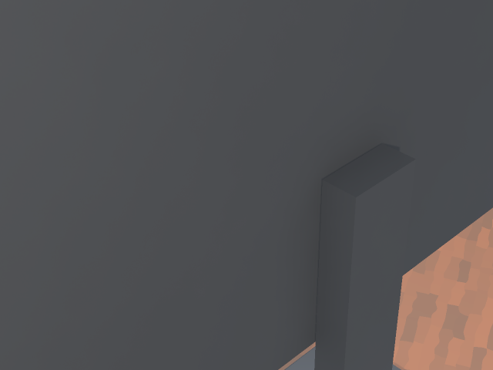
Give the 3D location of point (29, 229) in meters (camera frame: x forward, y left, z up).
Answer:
(0.366, 0.090, -0.018)

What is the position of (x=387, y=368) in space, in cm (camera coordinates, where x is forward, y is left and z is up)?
(61.7, -9.9, -12.8)

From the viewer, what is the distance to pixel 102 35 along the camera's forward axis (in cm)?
35.2

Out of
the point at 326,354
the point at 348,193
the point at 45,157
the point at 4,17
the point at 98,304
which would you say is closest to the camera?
the point at 4,17

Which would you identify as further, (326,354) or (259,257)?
(326,354)

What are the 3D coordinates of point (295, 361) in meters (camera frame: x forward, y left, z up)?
(0.758, -0.042, -0.152)

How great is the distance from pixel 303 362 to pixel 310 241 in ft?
0.847

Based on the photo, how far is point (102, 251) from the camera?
1.321ft

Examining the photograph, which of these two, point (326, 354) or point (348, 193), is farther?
point (326, 354)

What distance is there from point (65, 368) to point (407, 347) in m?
0.436

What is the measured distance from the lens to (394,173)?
51.1cm

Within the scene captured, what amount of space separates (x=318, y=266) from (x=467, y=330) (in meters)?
0.310

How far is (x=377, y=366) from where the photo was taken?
0.603 metres

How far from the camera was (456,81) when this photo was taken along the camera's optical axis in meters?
0.575

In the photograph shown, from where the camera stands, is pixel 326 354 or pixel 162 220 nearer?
pixel 162 220

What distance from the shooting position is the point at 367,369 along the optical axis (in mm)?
594

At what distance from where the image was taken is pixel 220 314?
1.610ft

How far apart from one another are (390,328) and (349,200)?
0.450 ft

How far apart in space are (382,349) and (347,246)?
0.117m

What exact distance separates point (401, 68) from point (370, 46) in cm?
4.0

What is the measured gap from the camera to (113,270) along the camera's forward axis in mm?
413

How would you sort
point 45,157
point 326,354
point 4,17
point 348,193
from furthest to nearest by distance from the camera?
point 326,354 → point 348,193 → point 45,157 → point 4,17

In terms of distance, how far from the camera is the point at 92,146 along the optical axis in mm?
372
